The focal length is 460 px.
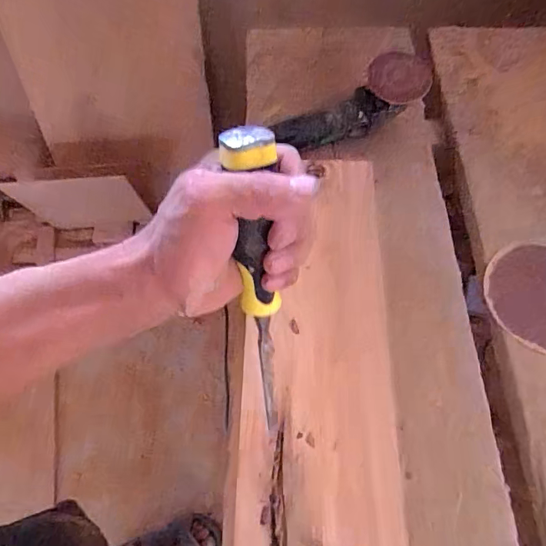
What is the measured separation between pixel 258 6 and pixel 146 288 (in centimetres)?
85.7

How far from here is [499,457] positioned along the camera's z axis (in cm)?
56.7

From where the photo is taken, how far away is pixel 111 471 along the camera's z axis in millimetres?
1216

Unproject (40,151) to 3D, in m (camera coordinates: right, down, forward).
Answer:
(-0.773, -0.404, 1.471)

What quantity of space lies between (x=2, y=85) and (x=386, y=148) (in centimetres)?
112.8

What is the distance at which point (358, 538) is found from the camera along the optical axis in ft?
1.338

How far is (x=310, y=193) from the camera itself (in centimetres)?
25.1

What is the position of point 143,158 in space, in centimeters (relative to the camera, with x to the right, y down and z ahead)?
(-41.6, -36.8, 143.0)

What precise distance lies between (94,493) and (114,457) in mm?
94

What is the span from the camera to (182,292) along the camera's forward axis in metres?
0.272

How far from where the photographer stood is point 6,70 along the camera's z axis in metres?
1.222

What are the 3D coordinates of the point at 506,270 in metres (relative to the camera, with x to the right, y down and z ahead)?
(0.342, -0.006, 0.686)

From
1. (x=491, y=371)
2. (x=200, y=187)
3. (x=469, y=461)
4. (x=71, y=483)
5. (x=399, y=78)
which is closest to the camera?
(x=200, y=187)

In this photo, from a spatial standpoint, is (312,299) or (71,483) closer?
(312,299)

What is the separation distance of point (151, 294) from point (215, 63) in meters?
1.003

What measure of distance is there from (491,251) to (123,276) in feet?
1.982

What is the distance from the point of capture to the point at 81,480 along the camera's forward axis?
1199 millimetres

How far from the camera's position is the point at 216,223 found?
0.797 feet

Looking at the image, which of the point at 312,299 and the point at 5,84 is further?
the point at 5,84

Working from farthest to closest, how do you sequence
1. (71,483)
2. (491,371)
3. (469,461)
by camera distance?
(71,483) → (491,371) → (469,461)

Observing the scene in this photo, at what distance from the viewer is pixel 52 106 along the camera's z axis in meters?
1.351

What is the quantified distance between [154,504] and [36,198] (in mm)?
859

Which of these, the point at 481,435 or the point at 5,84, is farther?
the point at 5,84
